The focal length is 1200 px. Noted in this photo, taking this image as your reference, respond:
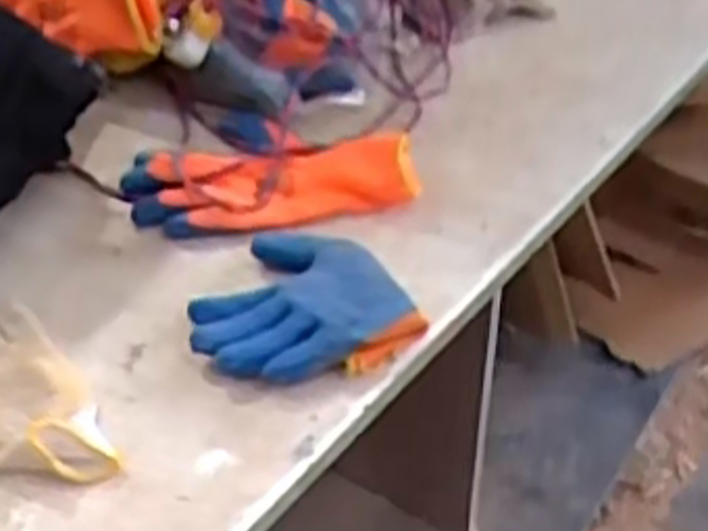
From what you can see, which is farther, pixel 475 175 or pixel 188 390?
pixel 475 175

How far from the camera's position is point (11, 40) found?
879mm

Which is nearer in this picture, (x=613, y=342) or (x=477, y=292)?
(x=477, y=292)

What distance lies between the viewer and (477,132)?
42.52 inches

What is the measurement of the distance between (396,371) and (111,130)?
37.8 centimetres

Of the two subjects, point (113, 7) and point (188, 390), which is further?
point (113, 7)

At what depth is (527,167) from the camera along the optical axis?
1.042 metres

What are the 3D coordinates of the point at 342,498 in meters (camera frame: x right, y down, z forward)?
(-0.016, 0.321, 1.641)

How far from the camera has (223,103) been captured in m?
1.072

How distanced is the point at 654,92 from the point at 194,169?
500 millimetres

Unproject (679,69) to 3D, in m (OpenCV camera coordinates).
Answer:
(0.342, -0.205, 1.285)

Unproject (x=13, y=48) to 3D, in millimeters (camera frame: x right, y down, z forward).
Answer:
(-251, -160, 881)

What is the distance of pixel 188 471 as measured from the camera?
30.67 inches

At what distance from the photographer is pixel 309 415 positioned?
2.675 ft

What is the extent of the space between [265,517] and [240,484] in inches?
1.15

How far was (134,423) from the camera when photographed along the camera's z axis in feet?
2.656

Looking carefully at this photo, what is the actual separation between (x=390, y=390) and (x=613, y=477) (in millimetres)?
1036

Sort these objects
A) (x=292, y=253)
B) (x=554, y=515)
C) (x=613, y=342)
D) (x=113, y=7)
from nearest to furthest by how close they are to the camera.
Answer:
(x=292, y=253) < (x=113, y=7) < (x=554, y=515) < (x=613, y=342)

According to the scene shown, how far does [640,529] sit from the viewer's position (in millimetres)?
1711

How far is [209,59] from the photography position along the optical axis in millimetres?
1064

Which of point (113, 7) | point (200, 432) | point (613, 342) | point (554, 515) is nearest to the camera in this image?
point (200, 432)

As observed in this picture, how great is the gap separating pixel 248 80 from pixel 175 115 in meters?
0.074

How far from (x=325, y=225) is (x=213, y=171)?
0.105 metres
